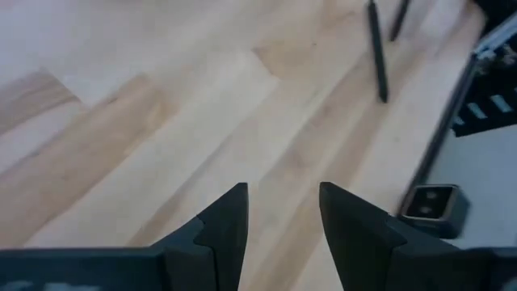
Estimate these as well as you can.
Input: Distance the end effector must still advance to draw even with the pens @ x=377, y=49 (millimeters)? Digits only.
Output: 250
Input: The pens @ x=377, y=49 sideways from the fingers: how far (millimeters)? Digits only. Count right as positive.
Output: 134
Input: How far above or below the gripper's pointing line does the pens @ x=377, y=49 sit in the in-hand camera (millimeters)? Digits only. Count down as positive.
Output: -60
